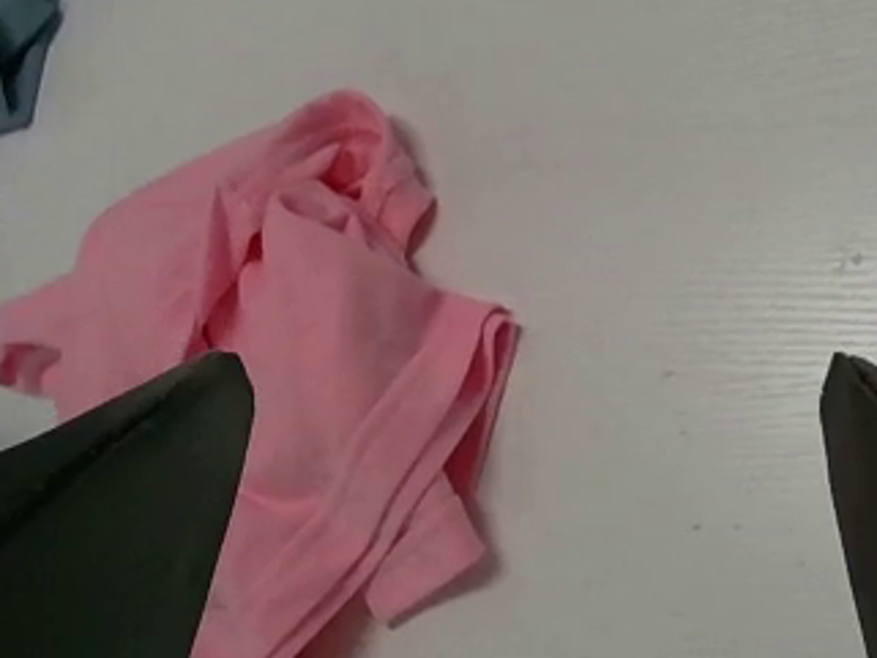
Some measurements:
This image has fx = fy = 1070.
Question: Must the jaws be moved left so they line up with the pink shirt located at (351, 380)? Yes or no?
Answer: yes

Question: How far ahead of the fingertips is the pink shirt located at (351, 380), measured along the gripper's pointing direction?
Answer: 12.5 cm

